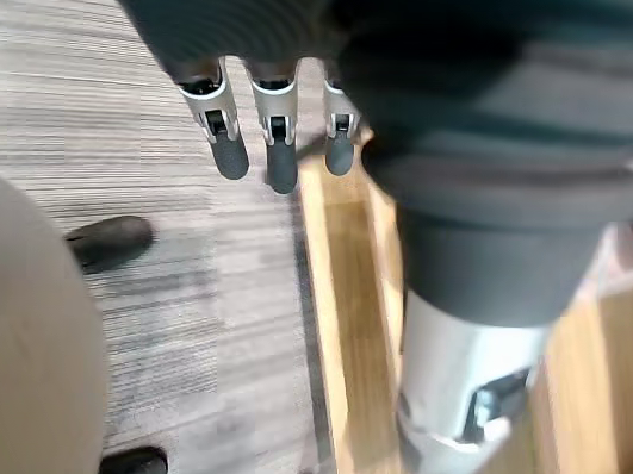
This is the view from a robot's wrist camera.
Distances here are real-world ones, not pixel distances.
Question: What distance separates pixel (504, 16) from pixel (520, 61)?
Answer: ~0.6 cm

Question: What distance separates pixel (225, 440) from pixel (501, 185)?
Answer: ~61.0 cm

Question: What distance separates pixel (239, 456) from pixel (242, 209)?
Answer: ~38.6 cm

Question: What is the distance between the camera and pixel (501, 185)?
Answer: That's 5.3 cm.

Question: Pixel (37, 185) is how far from the camera?
Answer: It's roughly 46.2 cm from the lens.

Question: Given pixel (242, 209) and pixel (504, 16), return the one closer to the camera.
Answer: Pixel (504, 16) is nearer.

